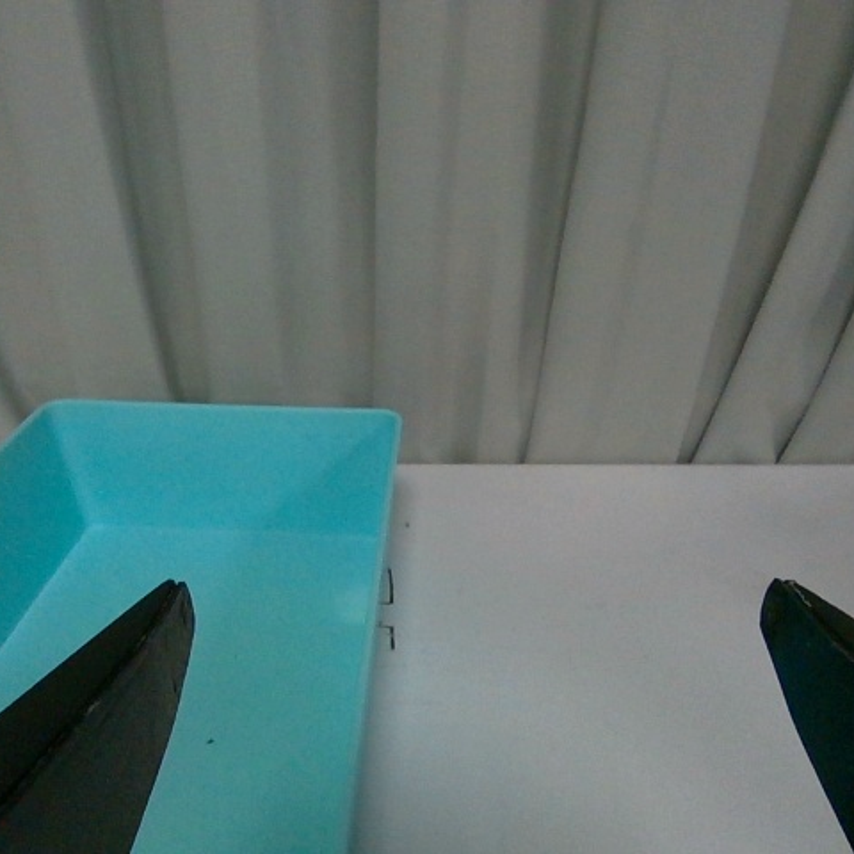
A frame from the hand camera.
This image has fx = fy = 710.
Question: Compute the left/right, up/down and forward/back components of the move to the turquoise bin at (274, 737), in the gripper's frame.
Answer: 7.6cm to the left, then 25.4cm down, then 16.6cm forward

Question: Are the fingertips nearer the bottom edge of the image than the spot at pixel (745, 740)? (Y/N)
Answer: N

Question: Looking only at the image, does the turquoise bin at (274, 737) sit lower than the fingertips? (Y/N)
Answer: Y

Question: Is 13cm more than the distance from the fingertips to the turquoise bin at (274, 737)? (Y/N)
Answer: N

